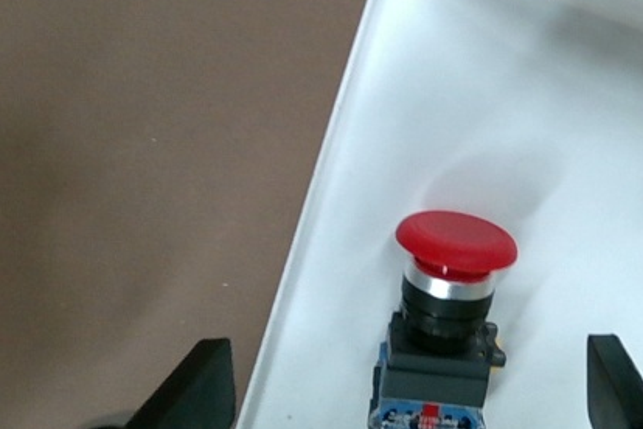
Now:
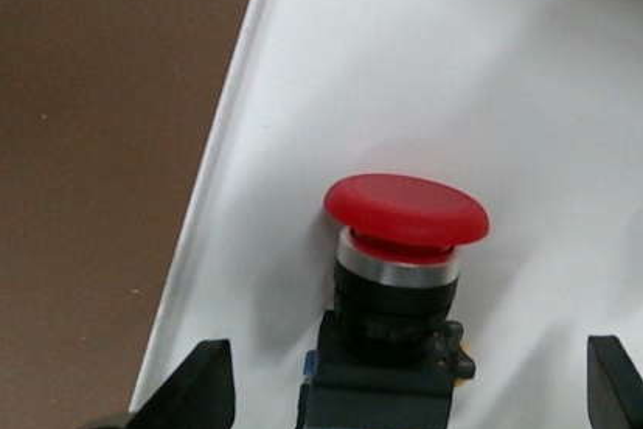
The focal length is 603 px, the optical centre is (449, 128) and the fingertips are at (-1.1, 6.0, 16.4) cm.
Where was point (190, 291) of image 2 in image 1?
[294, 296]
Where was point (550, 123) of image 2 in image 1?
[570, 171]
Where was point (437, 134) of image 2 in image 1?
[482, 180]
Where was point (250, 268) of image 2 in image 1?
[339, 278]
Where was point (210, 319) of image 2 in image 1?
[309, 316]
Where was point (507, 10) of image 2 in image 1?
[538, 87]
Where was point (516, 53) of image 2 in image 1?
[544, 119]
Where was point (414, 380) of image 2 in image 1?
[460, 366]
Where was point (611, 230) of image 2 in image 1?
[617, 251]
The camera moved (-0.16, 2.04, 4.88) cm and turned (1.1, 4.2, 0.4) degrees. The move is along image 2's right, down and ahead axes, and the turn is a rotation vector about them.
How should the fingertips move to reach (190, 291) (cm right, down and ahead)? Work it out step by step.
Match in image 1: (294, 296)
Lens distortion: small
With the camera's turn undone = (294, 296) rotated by (-1.1, -4.2, -0.4) degrees = (246, 314)
Shift in x = 246 - 190 = 56 px
Pixels from centre = 246 - 449 = -203 px
Depth = (focal length * move right - pixels from centre * move ahead) / shift = (603 * (-0.16) - (-203) * 4.88) / 56 = (-96.48 - (-990.64)) / 56 = 894.16 / 56 = 16.0 cm
Right of the camera = (x - centre x) * depth / focal length = (190 - 449) * 16.0 / 603 = -6.9 cm
Down from the camera = (y - centre y) * depth / focal length = (291 - 128) * 16.0 / 603 = 4.3 cm
Offset = (right, down, depth) - fingertips = (-6.9, 4.3, 16.0) - (-1.1, 6.0, 16.4) = (-5.8, -1.7, -0.4) cm
Between the fingers? no
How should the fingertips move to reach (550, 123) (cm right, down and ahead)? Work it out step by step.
Match in image 1: (570, 171)
Lens distortion: small
With the camera's turn undone = (570, 171) rotated by (-1.1, -4.2, -0.4) degrees = (525, 181)
Shift in y = 181 - 123 = 58 px
Pixels from centre = 181 - 128 = 53 px
Depth = (focal length * move down - pixels from centre * move ahead) / shift = (603 * 2.04 - 53 * 4.88) / 58 = (1230.12 - 258.64) / 58 = 971.48 / 58 = 16.7 cm
Right of the camera = (x - centre x) * depth / focal length = (550 - 449) * 16.7 / 603 = 2.8 cm
Down from the camera = (y - centre y) * depth / focal length = (123 - 128) * 16.7 / 603 = -0.1 cm
Offset = (right, down, depth) - fingertips = (2.8, -0.1, 16.7) - (-1.1, 6.0, 16.4) = (3.9, -6.1, 0.3) cm
Between the fingers? no
